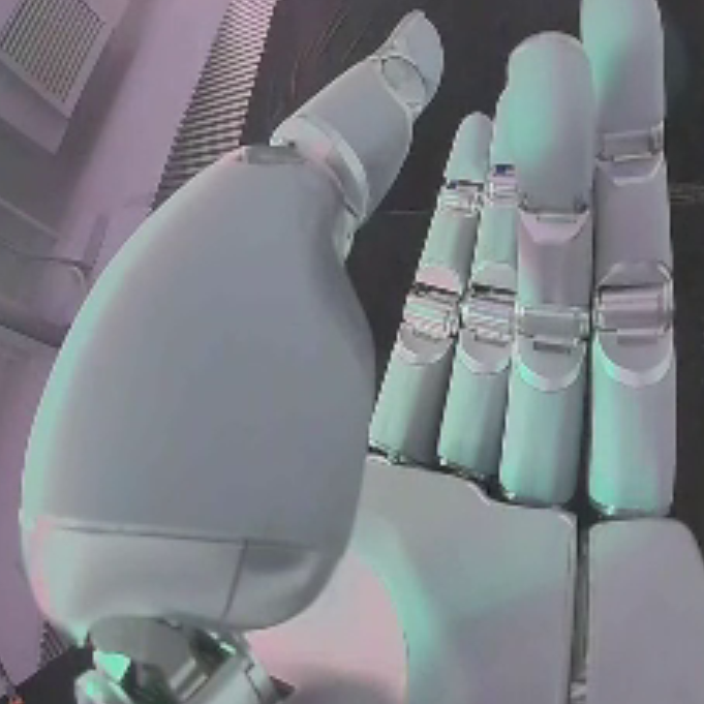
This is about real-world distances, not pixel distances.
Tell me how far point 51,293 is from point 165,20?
1.107 metres

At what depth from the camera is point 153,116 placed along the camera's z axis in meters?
1.448

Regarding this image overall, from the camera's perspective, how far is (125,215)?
4.317 feet

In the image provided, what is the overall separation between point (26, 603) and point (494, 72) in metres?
1.869

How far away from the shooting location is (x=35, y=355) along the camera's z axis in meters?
1.291

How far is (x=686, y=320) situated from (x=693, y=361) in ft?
0.174

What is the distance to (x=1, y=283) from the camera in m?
1.238

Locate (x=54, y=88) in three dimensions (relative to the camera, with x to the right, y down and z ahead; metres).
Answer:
(-1.181, -0.751, 1.240)

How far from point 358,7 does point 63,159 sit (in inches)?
50.39

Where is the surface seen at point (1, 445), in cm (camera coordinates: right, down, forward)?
(-124.2, 34.5, 122.3)

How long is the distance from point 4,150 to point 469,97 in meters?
1.637

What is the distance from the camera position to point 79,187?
141.9cm

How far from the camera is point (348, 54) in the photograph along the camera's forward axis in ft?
3.152

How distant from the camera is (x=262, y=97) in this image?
3.609 ft

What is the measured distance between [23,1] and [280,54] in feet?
3.479

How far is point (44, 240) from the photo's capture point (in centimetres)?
137.3

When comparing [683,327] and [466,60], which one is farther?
[466,60]

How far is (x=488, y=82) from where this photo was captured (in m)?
0.754

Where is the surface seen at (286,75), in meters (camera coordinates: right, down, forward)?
(-0.191, -0.625, 1.068)
